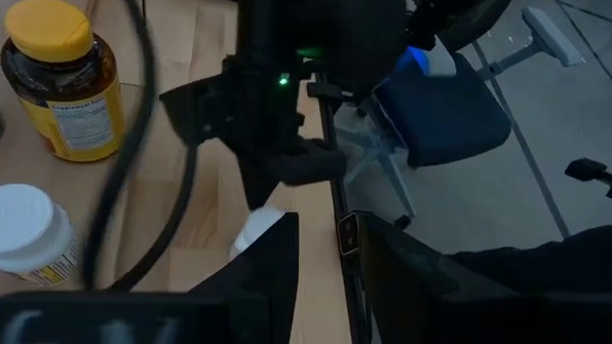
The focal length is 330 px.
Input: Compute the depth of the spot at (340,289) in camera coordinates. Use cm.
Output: 39.0 centimeters.
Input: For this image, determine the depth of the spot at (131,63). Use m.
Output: The depth is 0.439 meters.
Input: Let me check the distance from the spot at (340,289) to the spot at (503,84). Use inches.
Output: Best guess: 99.3 inches.
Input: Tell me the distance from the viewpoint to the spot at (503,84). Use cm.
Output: Looks like 237.0 centimeters.
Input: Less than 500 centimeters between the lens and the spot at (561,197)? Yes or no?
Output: Yes.
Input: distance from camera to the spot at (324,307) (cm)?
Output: Estimated at 37.3 centimeters.
